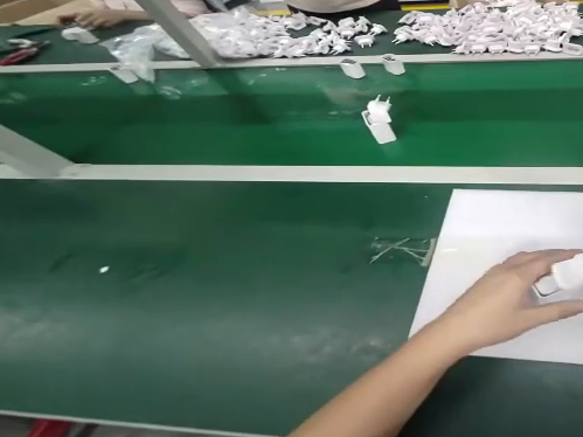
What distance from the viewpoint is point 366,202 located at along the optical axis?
0.56m

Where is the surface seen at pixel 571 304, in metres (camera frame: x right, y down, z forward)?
(0.212, 0.108, 0.286)

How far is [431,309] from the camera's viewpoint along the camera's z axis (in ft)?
1.38

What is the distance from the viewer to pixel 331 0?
3.414ft

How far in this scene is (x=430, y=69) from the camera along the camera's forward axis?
0.75 m

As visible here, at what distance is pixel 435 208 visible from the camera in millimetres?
500

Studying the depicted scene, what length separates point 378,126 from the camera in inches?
24.08

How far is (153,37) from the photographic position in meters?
1.11

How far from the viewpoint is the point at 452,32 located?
76.7 centimetres

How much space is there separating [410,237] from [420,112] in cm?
40.4

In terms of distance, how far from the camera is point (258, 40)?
1.03 meters

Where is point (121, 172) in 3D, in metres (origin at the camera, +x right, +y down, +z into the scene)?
(-0.248, -0.111, 0.833)

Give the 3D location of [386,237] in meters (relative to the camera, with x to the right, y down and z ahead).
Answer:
(0.105, 0.038, 0.517)
